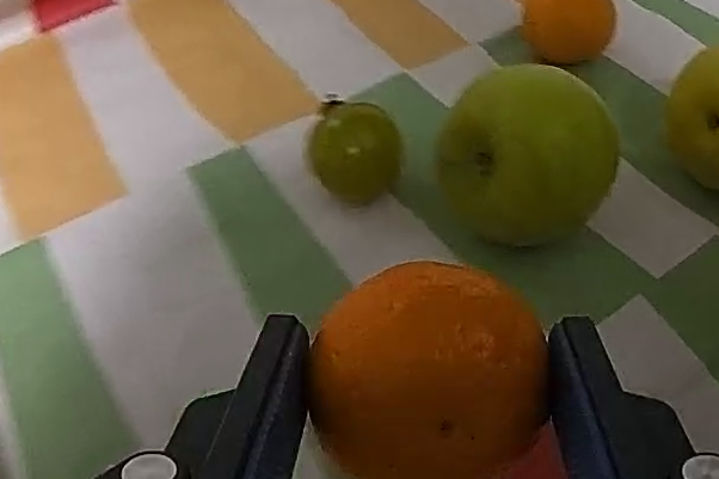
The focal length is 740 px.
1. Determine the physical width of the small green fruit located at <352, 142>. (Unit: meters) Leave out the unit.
0.027
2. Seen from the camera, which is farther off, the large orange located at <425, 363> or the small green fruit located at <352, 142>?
small green fruit
